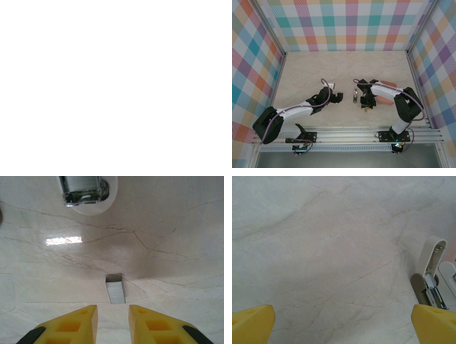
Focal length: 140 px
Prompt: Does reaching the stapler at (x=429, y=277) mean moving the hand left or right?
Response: right

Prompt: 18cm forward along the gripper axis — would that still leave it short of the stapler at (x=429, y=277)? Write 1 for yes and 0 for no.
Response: 0

